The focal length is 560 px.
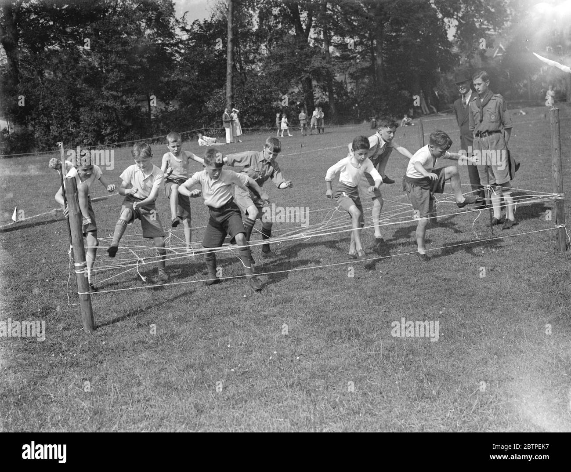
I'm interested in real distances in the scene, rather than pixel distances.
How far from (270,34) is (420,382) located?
41.4 meters

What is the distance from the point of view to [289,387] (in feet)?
14.8

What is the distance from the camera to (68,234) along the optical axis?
33.1 feet

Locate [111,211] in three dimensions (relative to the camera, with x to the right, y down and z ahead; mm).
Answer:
(-3923, -550, 12633)

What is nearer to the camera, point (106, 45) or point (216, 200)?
point (216, 200)

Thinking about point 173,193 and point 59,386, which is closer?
point 59,386

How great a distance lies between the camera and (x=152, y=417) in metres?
4.20

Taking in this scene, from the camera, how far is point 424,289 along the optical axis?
254 inches

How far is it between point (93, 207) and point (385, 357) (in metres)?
10.0

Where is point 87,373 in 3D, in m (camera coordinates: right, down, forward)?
(-1.76, 1.22, 4.97)

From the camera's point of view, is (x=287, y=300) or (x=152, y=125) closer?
(x=287, y=300)

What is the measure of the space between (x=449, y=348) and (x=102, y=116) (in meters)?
32.0

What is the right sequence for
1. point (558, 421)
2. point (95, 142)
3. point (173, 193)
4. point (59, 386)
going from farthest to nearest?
point (95, 142), point (173, 193), point (59, 386), point (558, 421)

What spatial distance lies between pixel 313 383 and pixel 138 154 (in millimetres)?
4177

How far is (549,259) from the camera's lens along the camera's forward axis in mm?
7078

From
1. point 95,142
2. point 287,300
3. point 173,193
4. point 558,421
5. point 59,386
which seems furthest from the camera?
point 95,142

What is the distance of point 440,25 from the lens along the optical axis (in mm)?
44531

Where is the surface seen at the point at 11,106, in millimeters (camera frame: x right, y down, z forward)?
(-15560, -7338, 31734)

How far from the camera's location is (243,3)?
41125 mm

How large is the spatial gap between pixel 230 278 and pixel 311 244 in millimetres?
1860

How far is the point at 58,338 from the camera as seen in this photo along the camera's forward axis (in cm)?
570

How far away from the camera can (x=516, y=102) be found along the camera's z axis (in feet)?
138

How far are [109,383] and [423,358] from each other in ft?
8.86
